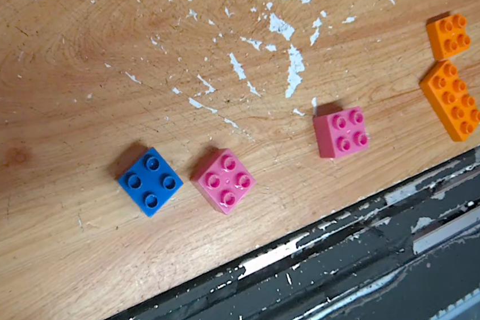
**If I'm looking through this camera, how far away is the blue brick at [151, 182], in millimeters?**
253 mm

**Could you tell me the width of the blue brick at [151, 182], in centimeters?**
3.2 cm

